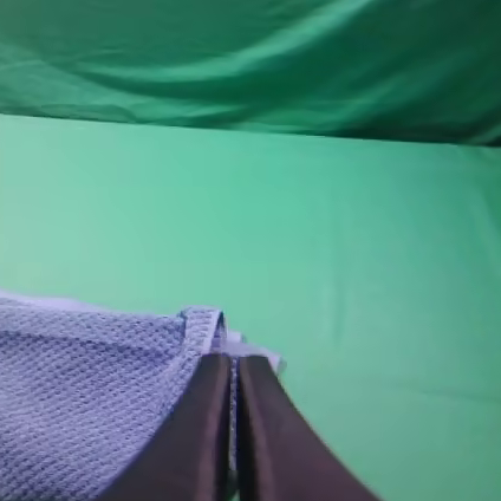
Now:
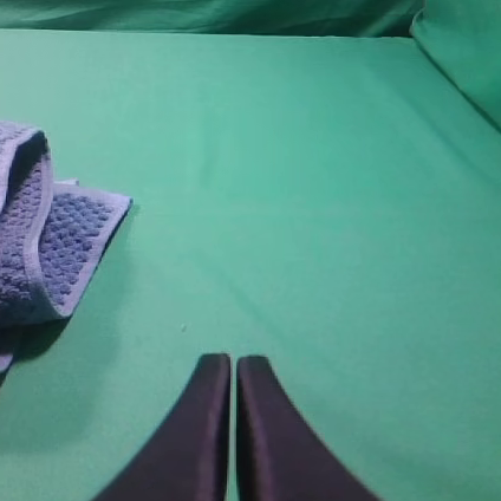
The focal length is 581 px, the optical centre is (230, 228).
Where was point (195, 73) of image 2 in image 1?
[329, 197]
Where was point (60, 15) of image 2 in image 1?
[217, 111]
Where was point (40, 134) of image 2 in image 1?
[221, 314]
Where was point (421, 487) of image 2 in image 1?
out of view
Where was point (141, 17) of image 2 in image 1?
[283, 114]
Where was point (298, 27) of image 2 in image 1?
[423, 126]
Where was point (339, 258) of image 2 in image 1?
[433, 434]
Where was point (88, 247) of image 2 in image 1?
hidden
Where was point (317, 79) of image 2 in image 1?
[434, 209]
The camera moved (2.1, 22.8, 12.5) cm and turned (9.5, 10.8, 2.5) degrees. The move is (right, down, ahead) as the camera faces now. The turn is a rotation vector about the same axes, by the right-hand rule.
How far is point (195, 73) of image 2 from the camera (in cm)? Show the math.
Match in image 1: (329, 197)
Lens distortion: small
Corrected for the turn = (329, 197) rotated by (-9.5, -10.8, -2.5) degrees = (219, 292)
Parallax in y = 292 - 73 = 219 px
Pixels from centre = 292 - 228 = 64 px
Depth = (focal length * move down - pixels from centre * move ahead) / parallax = (581 * 22.8 - 64 * 12.5) / 219 = (13246.8 - 800) / 219 = 12446.8 / 219 = 56.8 cm
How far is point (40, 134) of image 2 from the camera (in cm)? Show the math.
Match in image 1: (221, 314)
Lens distortion: small
Corrected for the turn = (221, 314) rotated by (-9.5, -10.8, -2.5) degrees = (113, 422)
Parallax in y = 422 - 134 = 288 px
Pixels from centre = 422 - 228 = 194 px
Depth = (focal length * move down - pixels from centre * move ahead) / parallax = (581 * 22.8 - 194 * 12.5) / 288 = (13246.8 - 2425) / 288 = 10821.8 / 288 = 37.6 cm
